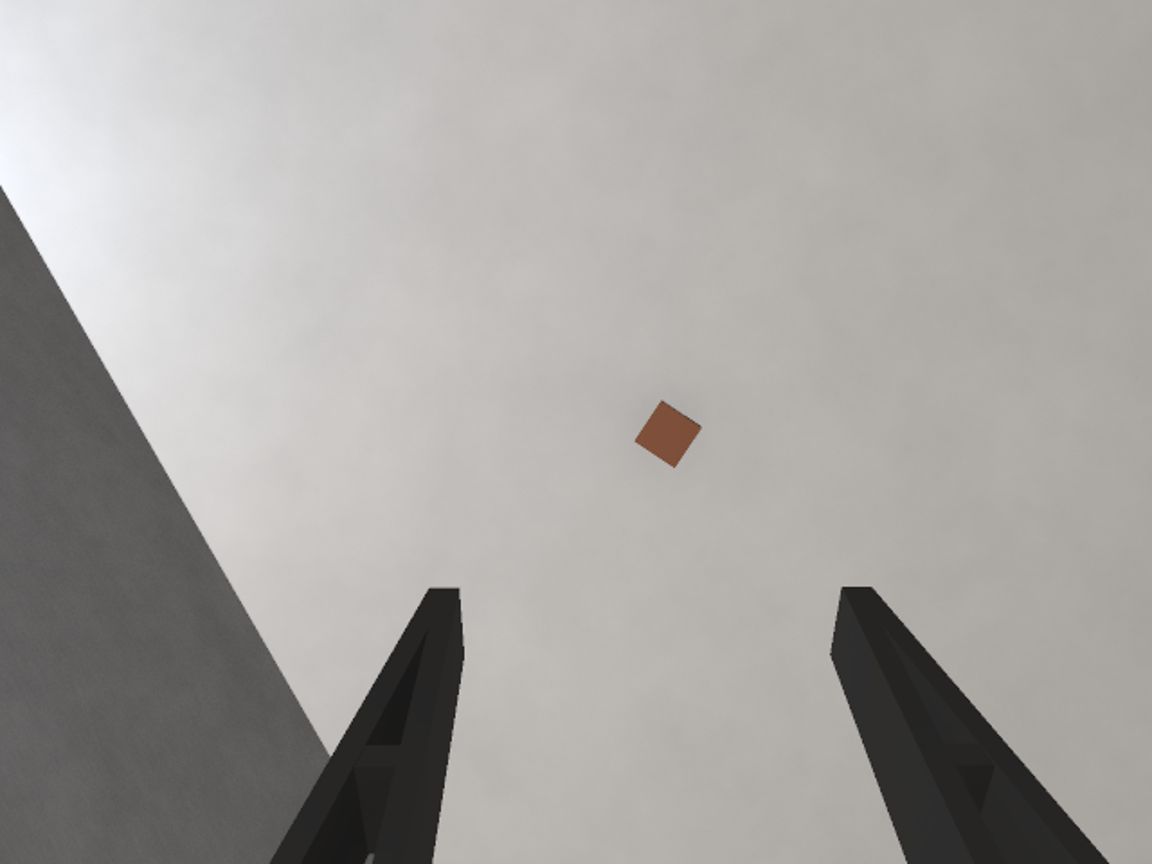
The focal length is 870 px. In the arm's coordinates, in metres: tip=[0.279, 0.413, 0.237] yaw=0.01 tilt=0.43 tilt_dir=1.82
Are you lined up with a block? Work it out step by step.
Block: at (668, 434)
Spot straight below the gripper: (663, 449)
Error right in the image ≈ 0.002 m
Error up in the image ≈ 0.007 m
Image right, in the arm's axes = (cos(yaw), sin(yaw)) = (cos(0.01), sin(0.01)) = (1.000, 0.010)
Image up, in the arm's axes = (-sin(yaw), cos(yaw)) = (-0.010, 1.000)
Move = error right × image right + error up × image up = 0.002 × (1.000, 0.010) + 0.007 × (-0.010, 1.000) = (0.002, 0.007) m
Target = tip + move = (0.279, 0.413) + (0.002, 0.007) = (0.281, 0.420) m
Distance to move = √(0.002² + 0.007²) = 0.007 m
Lined up (within 0.02 m)? 0.007 < 0.02, so yes
